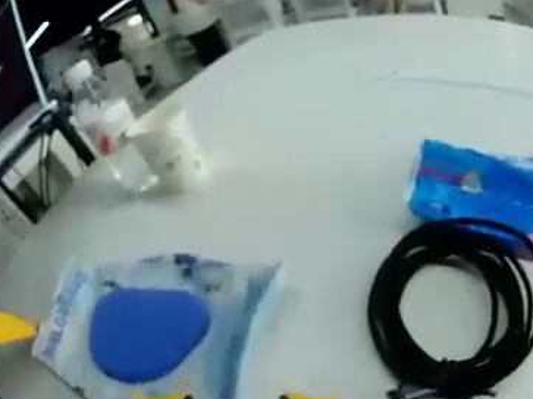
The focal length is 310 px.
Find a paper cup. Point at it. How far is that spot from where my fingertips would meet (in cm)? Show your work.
Where the fingertips would meet: at (252, 373), depth ≈ 12.8 cm
Paper cup: at (162, 137), depth ≈ 28.0 cm
Forward = object depth - fingertip depth = 28.0 - 12.8 = 15.2 cm
Right of the fingertips ≈ -7.3 cm
Down from the fingertips ≈ -16.0 cm
Straight-line distance = √(forward² + right² + down²) = √(15.2² + (-7.3)² + (-16.0)²) = 23.2 cm
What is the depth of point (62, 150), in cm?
162.4
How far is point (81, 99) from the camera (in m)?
0.293
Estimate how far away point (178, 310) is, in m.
0.210
